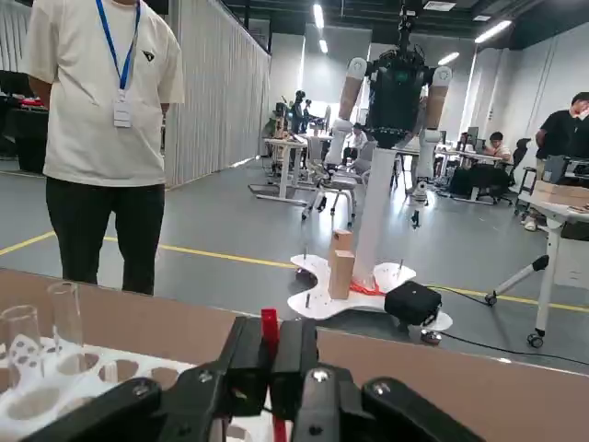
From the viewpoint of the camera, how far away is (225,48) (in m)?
5.529

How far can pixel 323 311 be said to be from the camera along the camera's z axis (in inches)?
69.59

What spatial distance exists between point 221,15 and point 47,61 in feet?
15.949

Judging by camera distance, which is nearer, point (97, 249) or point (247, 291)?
point (97, 249)

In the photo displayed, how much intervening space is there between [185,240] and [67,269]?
1556mm

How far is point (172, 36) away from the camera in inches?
51.77

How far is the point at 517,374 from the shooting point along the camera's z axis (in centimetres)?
43.0

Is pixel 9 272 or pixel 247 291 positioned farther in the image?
pixel 247 291

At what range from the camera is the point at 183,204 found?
389.8 cm

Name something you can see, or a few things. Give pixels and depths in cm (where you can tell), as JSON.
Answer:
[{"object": "rack", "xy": [51, 386], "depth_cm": 20.7}, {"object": "person", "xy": [102, 110], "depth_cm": 113.9}, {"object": "slim red tube", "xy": [269, 323]}]

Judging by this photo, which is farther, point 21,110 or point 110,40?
point 21,110

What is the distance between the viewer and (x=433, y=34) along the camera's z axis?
6.518m

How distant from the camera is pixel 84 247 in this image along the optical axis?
1283 mm

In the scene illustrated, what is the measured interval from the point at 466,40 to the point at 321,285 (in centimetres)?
648.3

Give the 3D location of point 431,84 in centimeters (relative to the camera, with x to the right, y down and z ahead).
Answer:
(66.8, -70.2, 176.8)

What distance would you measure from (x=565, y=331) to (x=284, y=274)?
1.730 meters

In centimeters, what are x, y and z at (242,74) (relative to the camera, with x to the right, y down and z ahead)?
(-100.8, -276.8, 651.9)

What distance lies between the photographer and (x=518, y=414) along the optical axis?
0.365 meters
